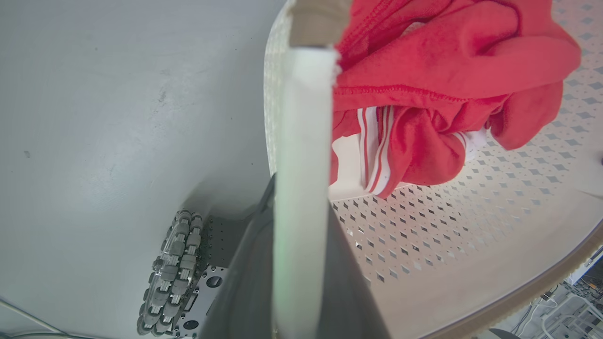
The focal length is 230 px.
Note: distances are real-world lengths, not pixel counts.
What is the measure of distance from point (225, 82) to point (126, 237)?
376 mm

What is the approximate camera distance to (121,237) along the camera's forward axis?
46.1cm

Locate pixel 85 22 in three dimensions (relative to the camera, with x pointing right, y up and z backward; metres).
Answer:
(-0.317, 0.206, -0.320)

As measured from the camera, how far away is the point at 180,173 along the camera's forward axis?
454 millimetres

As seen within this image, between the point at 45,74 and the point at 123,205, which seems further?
the point at 123,205

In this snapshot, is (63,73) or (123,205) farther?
(123,205)

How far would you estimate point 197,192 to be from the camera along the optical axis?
0.480 metres

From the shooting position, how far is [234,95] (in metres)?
0.423

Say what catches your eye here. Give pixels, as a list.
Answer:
- smooth white side handle (303, 118)

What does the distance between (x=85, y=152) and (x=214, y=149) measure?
0.210 meters

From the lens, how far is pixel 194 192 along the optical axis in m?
0.477

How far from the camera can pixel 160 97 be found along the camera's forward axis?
0.389 metres

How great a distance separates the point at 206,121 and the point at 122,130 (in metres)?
0.138

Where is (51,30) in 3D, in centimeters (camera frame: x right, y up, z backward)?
(-36.4, 19.2, -31.1)

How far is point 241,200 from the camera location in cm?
51.7

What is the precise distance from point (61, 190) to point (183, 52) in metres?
0.332

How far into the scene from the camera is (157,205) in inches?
18.14
